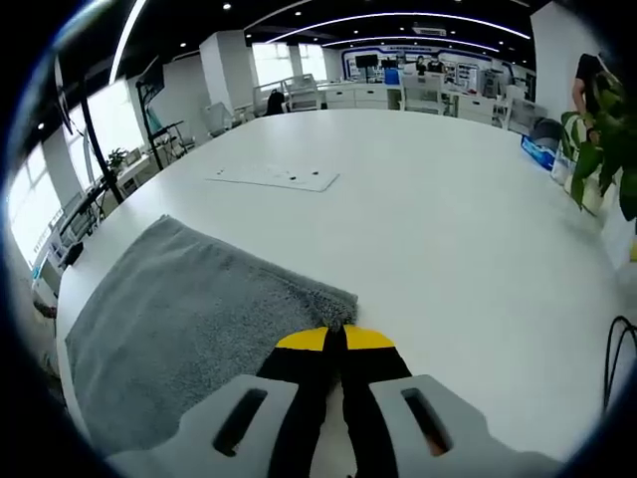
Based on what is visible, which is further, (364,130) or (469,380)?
(364,130)

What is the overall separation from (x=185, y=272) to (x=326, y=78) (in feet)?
24.207

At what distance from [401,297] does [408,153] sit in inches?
10.93

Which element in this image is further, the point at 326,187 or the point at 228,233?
the point at 326,187

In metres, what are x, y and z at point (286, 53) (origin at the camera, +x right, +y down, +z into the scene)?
(-1.224, -5.062, 4.263)

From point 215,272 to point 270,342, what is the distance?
0.089 metres

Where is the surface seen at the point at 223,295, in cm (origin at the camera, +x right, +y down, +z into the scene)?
(-8.6, 5.2, 14.9)

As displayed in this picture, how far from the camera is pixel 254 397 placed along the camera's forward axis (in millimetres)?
51

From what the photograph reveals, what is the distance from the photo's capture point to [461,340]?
0.355 feet

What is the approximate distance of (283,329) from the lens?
4.98 inches

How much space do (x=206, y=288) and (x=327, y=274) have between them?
0.354 ft

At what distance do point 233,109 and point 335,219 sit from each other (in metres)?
4.323

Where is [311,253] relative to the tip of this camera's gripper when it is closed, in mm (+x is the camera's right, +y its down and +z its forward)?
(-28, -36, 62)

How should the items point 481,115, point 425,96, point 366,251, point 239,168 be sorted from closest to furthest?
point 366,251 < point 239,168 < point 481,115 < point 425,96

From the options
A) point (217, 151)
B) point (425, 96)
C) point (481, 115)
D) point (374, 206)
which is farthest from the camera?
point (425, 96)

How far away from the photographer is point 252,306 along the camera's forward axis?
5.56 inches

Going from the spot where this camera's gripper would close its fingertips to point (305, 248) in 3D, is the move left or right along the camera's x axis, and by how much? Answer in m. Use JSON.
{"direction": "left", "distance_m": 0.034}

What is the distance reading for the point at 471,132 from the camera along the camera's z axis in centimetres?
43.1

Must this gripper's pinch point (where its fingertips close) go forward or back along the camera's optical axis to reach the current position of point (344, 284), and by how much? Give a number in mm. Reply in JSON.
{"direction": "forward", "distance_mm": 32}

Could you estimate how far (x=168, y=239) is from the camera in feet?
0.733

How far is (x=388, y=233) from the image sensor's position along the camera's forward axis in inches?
7.66

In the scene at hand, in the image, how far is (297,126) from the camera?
1.950 ft

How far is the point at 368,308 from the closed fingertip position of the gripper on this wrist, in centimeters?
2.2

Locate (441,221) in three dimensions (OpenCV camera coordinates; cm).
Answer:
(11.6, -1.0, 19.6)

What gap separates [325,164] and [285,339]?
0.290m

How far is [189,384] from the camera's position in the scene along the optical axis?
0.097m

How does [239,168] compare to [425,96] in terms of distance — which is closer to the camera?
[239,168]
